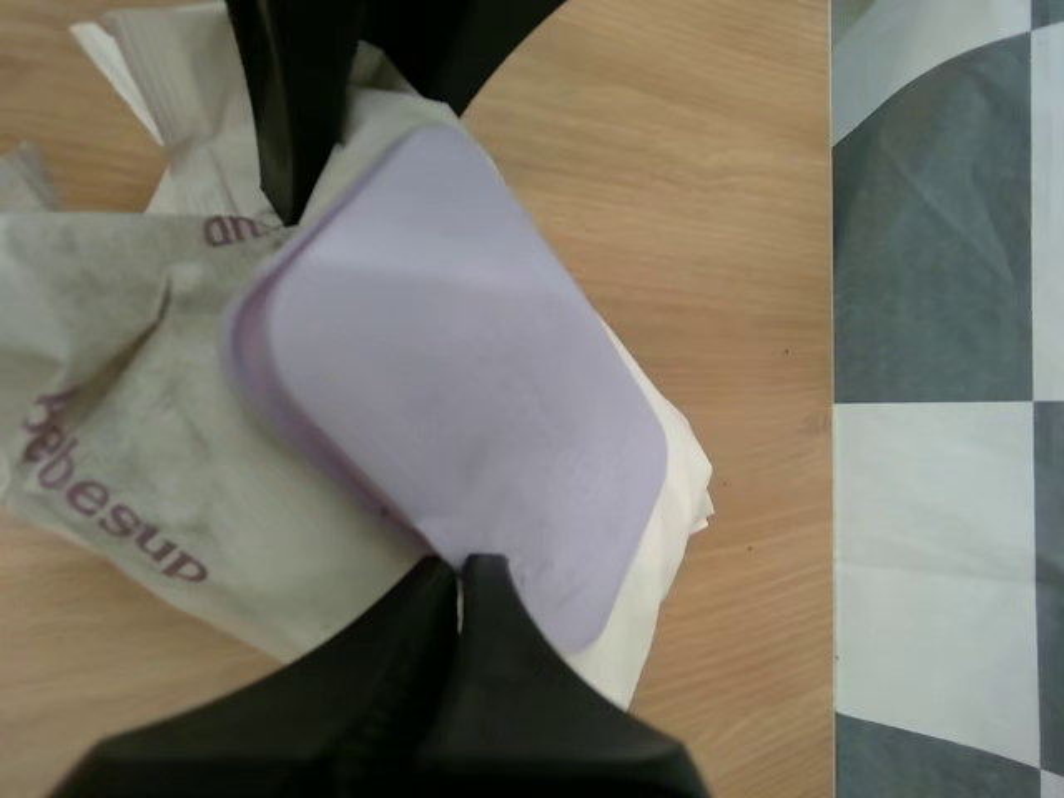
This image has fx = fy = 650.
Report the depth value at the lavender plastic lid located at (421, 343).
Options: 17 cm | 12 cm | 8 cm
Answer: 12 cm
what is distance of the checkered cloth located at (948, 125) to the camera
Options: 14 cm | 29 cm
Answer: 29 cm
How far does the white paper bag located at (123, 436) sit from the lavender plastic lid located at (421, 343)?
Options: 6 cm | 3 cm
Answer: 6 cm
